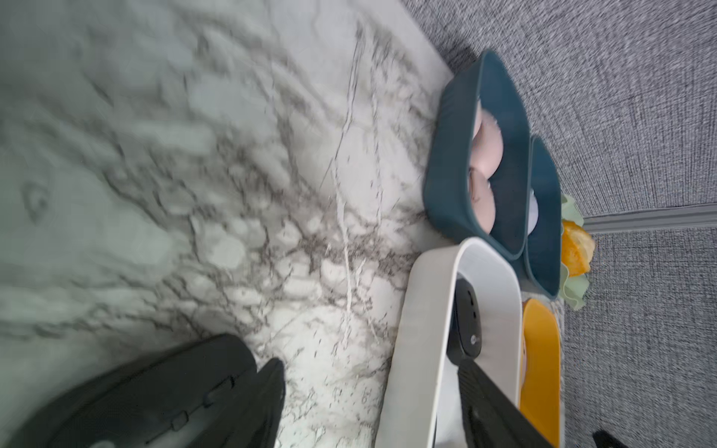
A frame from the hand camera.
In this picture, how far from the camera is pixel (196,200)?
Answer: approx. 6.0 inches
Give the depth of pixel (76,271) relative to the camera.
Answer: approx. 4.7 inches
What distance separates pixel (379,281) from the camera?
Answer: approx. 9.7 inches
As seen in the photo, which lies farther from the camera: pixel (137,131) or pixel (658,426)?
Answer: pixel (658,426)
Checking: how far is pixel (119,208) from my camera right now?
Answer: approx. 5.2 inches
